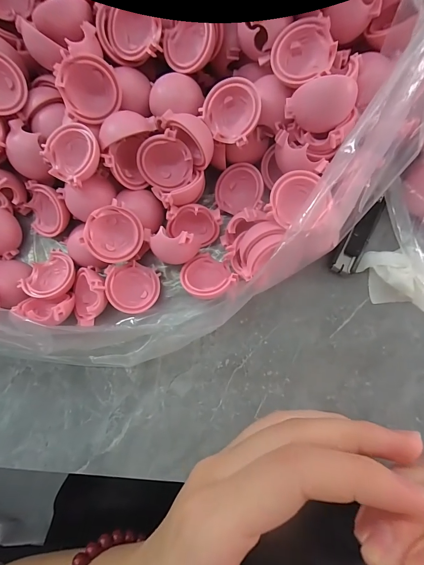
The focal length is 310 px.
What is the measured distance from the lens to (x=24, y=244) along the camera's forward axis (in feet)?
0.634

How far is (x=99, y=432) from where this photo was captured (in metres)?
0.181

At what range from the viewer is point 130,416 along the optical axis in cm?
18.2

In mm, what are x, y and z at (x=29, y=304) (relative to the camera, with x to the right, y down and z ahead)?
(-104, 13, 176)

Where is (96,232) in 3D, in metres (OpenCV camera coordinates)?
(-0.061, -0.026, 0.163)

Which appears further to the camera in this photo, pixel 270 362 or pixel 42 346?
pixel 270 362

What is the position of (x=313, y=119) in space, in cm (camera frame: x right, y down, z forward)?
(4.8, -7.8, 14.8)

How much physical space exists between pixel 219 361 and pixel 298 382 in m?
0.048

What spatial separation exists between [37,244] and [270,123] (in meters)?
0.155

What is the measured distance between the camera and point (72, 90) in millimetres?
155

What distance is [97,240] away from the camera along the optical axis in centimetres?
16.3

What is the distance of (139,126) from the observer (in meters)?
0.159

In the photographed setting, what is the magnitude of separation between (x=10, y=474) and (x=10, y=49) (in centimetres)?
101.1

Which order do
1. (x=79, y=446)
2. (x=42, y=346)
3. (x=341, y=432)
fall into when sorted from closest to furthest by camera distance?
(x=341, y=432) < (x=42, y=346) < (x=79, y=446)

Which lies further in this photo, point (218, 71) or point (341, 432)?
point (218, 71)

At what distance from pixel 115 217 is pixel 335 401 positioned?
0.162 meters

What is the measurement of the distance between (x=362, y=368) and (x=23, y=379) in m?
0.202

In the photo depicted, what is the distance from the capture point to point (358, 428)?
123mm

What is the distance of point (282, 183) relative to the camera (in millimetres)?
151

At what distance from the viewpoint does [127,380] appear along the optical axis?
18.4 cm

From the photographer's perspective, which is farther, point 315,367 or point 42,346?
point 315,367

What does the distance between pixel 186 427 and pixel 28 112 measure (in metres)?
0.198

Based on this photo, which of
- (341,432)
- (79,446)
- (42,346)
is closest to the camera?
(341,432)
